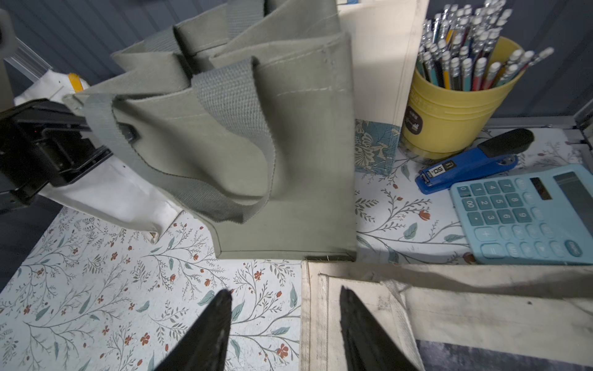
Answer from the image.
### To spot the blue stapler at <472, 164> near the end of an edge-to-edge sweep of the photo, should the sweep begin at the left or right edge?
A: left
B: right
A

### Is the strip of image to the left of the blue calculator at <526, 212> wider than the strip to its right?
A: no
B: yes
B

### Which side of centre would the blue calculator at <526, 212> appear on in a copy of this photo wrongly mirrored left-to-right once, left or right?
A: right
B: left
B

